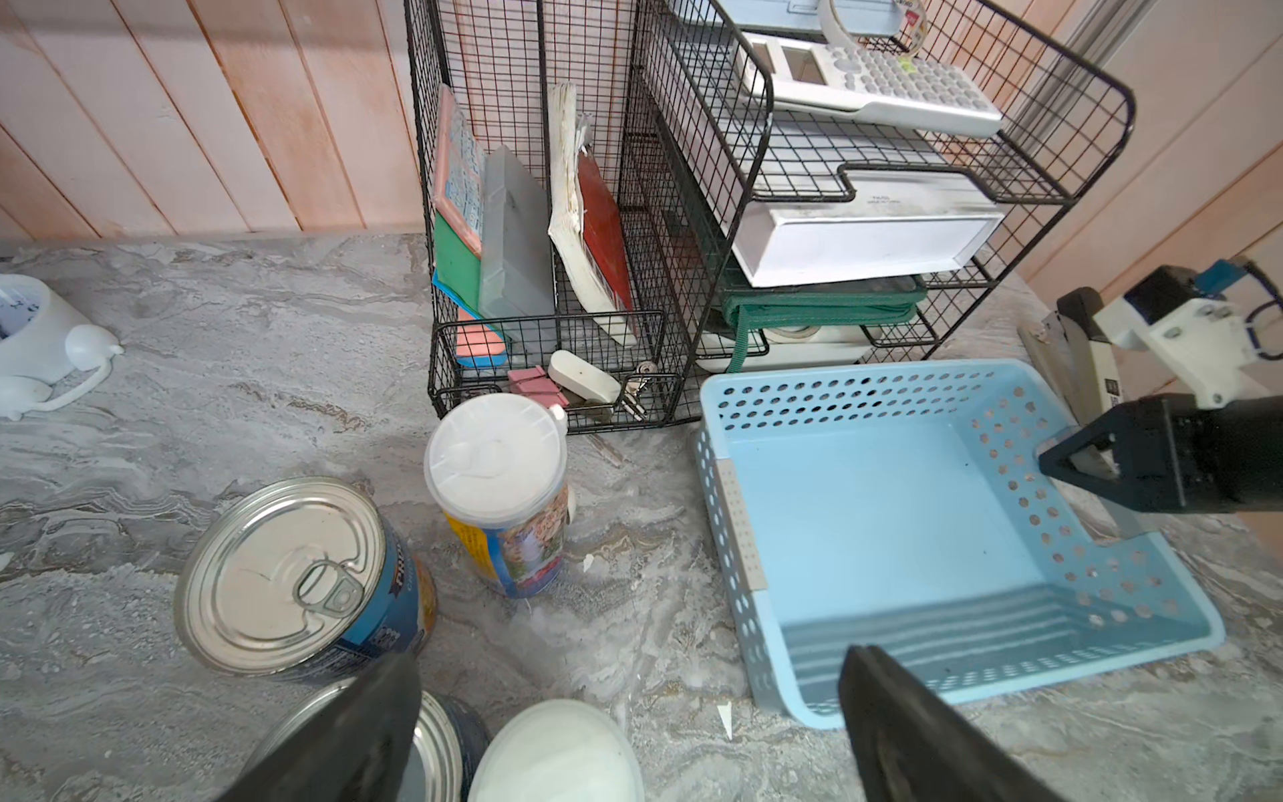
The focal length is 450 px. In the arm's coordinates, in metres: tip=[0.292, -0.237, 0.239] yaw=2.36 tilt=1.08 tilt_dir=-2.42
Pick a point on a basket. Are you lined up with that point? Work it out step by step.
Basket: at (867, 499)
Spot straight below the gripper: (598, 701)
Error right in the image: about 0.230 m
Error up in the image: about 0.144 m
Image right, in the arm's axes = (cos(yaw), sin(yaw)) = (cos(2.36), sin(2.36)) = (-0.710, 0.704)
Image up, in the arm's axes = (-sin(yaw), cos(yaw)) = (-0.704, -0.710)
Move = error right * image right + error up * image up = 0.230 * (-0.710, 0.704) + 0.144 * (-0.704, -0.710) = (-0.265, 0.060) m
Goal = tip + move = (0.292, -0.237) + (-0.265, 0.060) = (0.027, -0.177) m
Distance to move = sqrt((-0.265)^2 + 0.060^2) = 0.272 m
Lined up (within 0.02 m)? 0.272 >= 0.02, so no
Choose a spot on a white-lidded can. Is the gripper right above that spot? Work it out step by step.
White-lidded can: at (556, 756)
Spot straight below the gripper: (598, 701)
Error right in the image: about -0.016 m
Error up in the image: about -0.017 m
Image right, in the arm's axes = (cos(yaw), sin(yaw)) = (cos(2.36), sin(2.36)) = (-0.710, 0.704)
Image up, in the arm's axes = (-sin(yaw), cos(yaw)) = (-0.704, -0.710)
Move = error right * image right + error up * image up = -0.016 * (-0.710, 0.704) + (-0.017) * (-0.704, -0.710) = (0.023, 0.001) m
Goal = tip + move = (0.292, -0.237) + (0.023, 0.001) = (0.315, -0.236) m
Distance to move = sqrt(0.023^2 + 0.001^2) = 0.023 m
Lined up (within 0.02 m)? 0.023 >= 0.02, so no
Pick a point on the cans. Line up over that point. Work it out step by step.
Cans: at (278, 576)
Spot straight below the gripper: (598, 701)
Error right in the image: about -0.150 m
Error up in the image: about 0.048 m
Image right, in the arm's axes = (cos(yaw), sin(yaw)) = (cos(2.36), sin(2.36)) = (-0.710, 0.704)
Image up, in the arm's axes = (-sin(yaw), cos(yaw)) = (-0.704, -0.710)
Move = error right * image right + error up * image up = -0.150 * (-0.710, 0.704) + 0.048 * (-0.704, -0.710) = (0.073, -0.140) m
Goal = tip + move = (0.292, -0.237) + (0.073, -0.140) = (0.365, -0.377) m
Distance to move = sqrt(0.073^2 + (-0.140)^2) = 0.158 m
Lined up already (within 0.02 m)? 0.158 >= 0.02, so no
